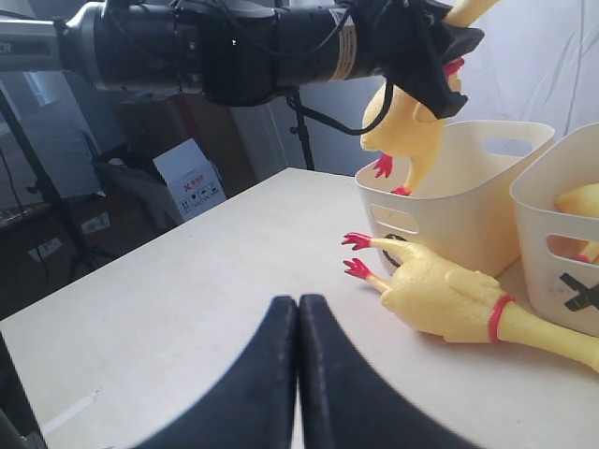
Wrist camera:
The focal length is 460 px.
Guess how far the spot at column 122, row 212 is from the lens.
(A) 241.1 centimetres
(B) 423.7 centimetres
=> (A) 241.1 centimetres
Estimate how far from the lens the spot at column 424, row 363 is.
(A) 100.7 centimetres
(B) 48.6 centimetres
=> (B) 48.6 centimetres
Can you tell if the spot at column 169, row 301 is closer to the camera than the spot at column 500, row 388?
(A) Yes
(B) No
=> (B) No
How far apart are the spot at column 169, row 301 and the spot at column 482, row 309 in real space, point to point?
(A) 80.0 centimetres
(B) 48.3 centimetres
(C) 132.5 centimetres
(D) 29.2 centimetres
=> (B) 48.3 centimetres
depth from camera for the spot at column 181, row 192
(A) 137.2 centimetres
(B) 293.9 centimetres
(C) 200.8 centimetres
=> (C) 200.8 centimetres
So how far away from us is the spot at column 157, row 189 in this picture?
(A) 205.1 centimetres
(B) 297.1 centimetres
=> (A) 205.1 centimetres
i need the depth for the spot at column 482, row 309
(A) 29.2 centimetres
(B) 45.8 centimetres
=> (B) 45.8 centimetres
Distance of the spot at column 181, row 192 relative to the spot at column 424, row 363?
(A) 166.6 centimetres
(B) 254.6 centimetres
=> (A) 166.6 centimetres
